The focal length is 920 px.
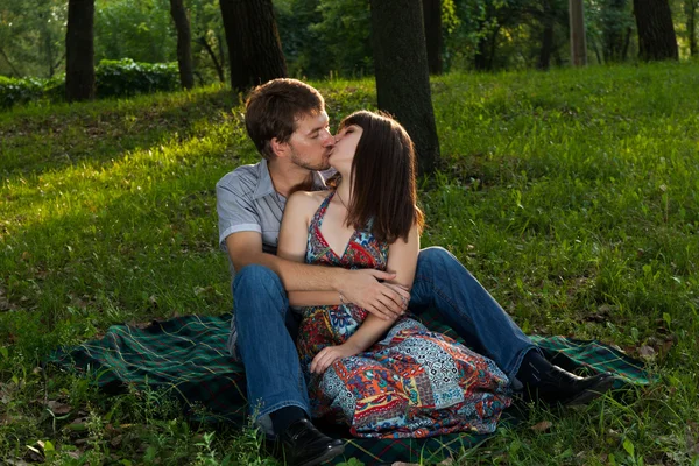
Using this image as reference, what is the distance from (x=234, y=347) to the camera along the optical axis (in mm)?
4883

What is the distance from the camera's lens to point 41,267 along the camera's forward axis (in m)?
7.64

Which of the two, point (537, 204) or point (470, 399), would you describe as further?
point (537, 204)

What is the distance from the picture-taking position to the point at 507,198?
801cm

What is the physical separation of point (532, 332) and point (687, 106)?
707 centimetres

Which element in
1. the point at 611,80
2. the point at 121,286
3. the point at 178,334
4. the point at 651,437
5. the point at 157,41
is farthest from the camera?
the point at 157,41

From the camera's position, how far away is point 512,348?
4.44m

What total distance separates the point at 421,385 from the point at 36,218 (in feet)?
19.5

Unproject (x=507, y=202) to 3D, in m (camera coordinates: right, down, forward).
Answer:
(1.36, -0.27, 7.92)

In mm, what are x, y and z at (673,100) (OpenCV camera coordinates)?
(4152, -1692, 11789)

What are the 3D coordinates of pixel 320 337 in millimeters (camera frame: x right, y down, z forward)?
(-141, 517, 4566)

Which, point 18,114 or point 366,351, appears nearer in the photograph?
point 366,351

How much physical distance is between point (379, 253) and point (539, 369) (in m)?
0.95

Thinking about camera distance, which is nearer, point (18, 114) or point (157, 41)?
point (18, 114)

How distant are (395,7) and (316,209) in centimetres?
430

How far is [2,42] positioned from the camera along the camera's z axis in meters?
47.1

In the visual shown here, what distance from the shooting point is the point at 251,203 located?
4.86 meters

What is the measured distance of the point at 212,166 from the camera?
406 inches

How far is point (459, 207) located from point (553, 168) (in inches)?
48.0

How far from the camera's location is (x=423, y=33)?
8688 mm

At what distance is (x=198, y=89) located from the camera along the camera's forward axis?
1466cm

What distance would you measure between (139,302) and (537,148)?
4575mm

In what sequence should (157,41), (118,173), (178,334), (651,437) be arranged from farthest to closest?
(157,41)
(118,173)
(178,334)
(651,437)
